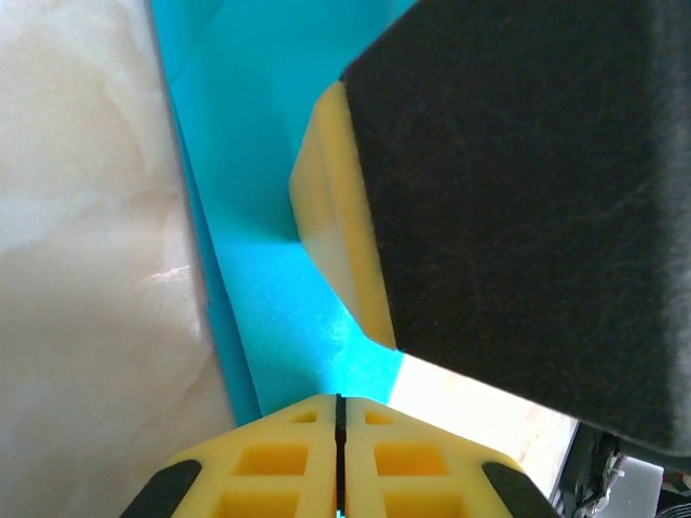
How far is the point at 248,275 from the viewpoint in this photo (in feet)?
0.30

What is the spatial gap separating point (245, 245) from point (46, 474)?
0.05 m

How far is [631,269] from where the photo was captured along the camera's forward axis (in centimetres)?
4.0

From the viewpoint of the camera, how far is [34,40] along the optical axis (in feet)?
0.20

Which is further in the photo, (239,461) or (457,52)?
(239,461)

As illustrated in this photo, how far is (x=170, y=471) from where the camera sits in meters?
0.06

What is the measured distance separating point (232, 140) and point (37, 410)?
5.7 cm

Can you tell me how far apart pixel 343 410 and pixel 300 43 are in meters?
0.08

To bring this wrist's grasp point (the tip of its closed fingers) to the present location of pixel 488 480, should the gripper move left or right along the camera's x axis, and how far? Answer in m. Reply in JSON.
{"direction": "right", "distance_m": 0.020}

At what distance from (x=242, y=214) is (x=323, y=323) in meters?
0.04

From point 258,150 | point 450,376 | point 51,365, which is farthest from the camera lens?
point 450,376

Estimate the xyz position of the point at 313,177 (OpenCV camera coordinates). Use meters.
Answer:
(-0.004, -0.013, 0.067)

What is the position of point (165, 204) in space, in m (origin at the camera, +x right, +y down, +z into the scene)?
(-0.032, -0.011, 0.077)

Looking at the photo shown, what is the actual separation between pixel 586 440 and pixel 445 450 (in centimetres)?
30.3

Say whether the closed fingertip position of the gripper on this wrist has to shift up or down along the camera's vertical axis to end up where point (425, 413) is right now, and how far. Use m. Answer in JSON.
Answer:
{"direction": "down", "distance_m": 0.019}

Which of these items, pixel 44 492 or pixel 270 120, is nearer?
pixel 44 492

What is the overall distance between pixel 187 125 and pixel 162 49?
0.044 ft

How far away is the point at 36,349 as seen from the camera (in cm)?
6.5

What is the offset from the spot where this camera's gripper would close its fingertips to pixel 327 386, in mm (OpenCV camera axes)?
(-4, -2, 18)

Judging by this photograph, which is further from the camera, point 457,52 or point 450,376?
point 450,376

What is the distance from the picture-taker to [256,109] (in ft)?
0.29

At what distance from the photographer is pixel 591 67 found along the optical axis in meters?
0.04

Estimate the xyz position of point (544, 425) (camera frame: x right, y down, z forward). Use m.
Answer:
(0.123, 0.097, 0.250)

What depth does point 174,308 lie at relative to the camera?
3.16 inches

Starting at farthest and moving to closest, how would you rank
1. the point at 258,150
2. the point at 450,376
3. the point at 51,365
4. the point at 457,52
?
1. the point at 450,376
2. the point at 258,150
3. the point at 51,365
4. the point at 457,52

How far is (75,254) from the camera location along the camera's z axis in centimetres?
6.7

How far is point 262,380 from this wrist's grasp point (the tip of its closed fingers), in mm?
20
